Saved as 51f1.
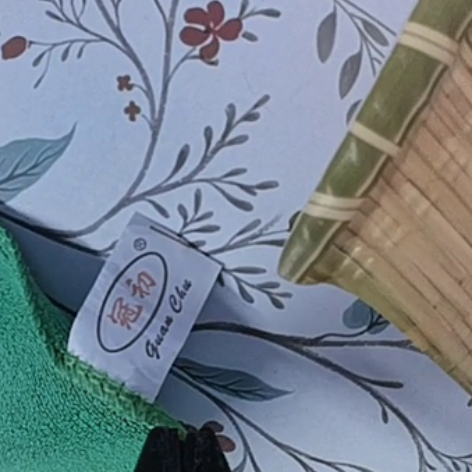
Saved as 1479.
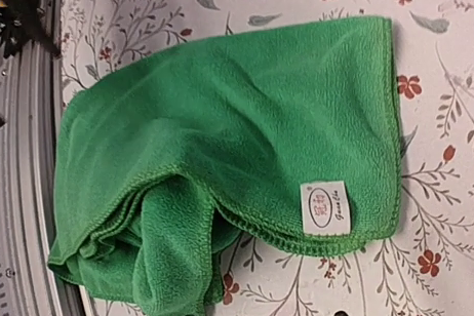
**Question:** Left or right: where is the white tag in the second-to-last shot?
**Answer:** left

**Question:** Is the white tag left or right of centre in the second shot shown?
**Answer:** right

